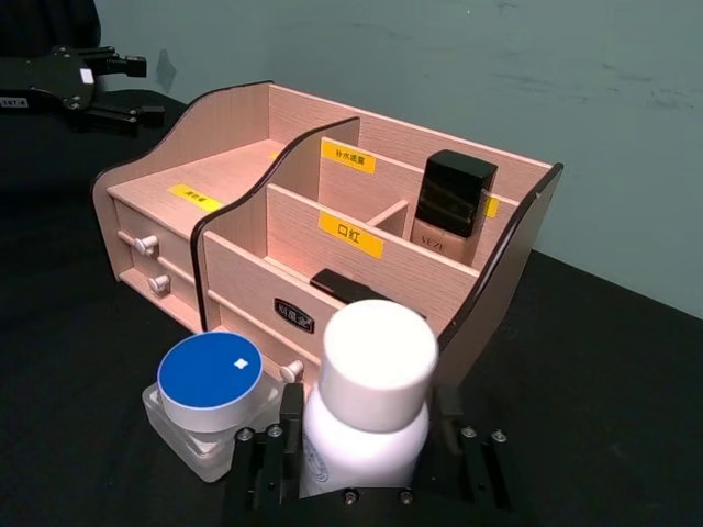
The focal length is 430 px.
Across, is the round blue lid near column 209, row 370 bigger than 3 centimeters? yes
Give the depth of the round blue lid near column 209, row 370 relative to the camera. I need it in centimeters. 23 centimeters
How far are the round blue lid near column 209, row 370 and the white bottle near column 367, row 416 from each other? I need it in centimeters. 13 centimeters
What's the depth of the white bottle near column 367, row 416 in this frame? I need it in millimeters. 123 millimeters
